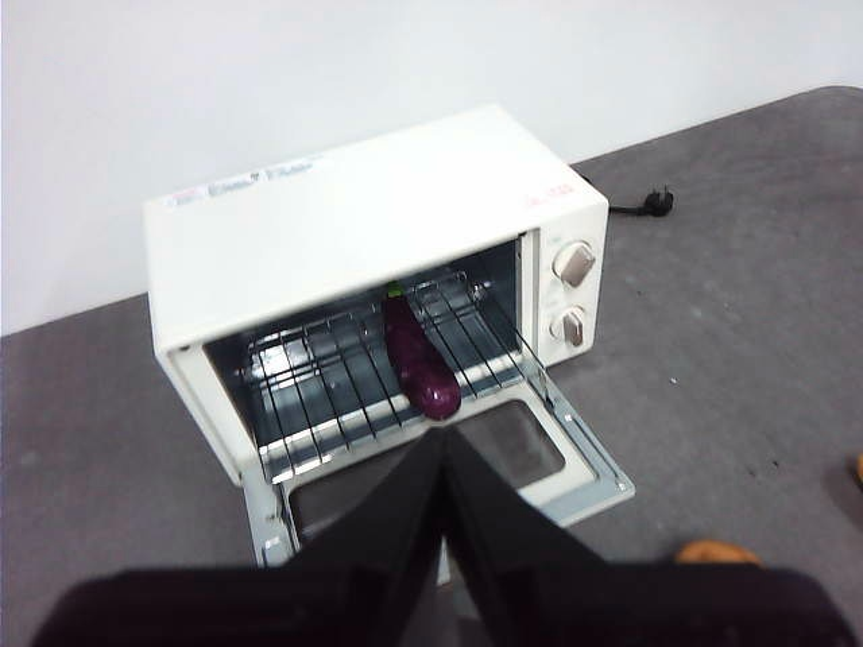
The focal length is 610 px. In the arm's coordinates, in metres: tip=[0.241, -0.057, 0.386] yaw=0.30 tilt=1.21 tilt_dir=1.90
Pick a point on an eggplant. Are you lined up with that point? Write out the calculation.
Eggplant: at (421, 368)
Spot straight below the gripper: below the image
Offset right in the image ~ -0.041 m
Offset up in the image ~ 0.276 m
Image right, in the arm's axes = (cos(yaw), sin(yaw)) = (cos(0.30), sin(0.30)) = (0.955, 0.296)
Image up, in the arm's axes = (-sin(yaw), cos(yaw)) = (-0.296, 0.955)
Move = offset right * image right + offset up * image up = -0.041 * (0.955, 0.296) + 0.276 * (-0.296, 0.955) = (-0.121, 0.251) m
Target = tip + move = (0.241, -0.057) + (-0.121, 0.251) = (0.120, 0.194) m
Distance to move = sqrt((-0.121)**2 + 0.251**2) = 0.279 m
Lined up (within 0.02 m)? 0.279 >= 0.02, so no
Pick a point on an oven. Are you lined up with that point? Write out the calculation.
Oven: at (366, 217)
Spot straight below the gripper: below the image
Offset right in the image ~ -0.078 m
Offset up in the image ~ 0.363 m
Image right, in the arm's axes = (cos(yaw), sin(yaw)) = (cos(0.30), sin(0.30)) = (0.955, 0.296)
Image up, in the arm's axes = (-sin(yaw), cos(yaw)) = (-0.296, 0.955)
Move = offset right * image right + offset up * image up = -0.078 * (0.955, 0.296) + 0.363 * (-0.296, 0.955) = (-0.182, 0.324) m
Target = tip + move = (0.241, -0.057) + (-0.182, 0.324) = (0.059, 0.267) m
Distance to move = sqrt((-0.182)**2 + 0.324**2) = 0.372 m
Lined up (within 0.02 m)? 0.372 >= 0.02, so no
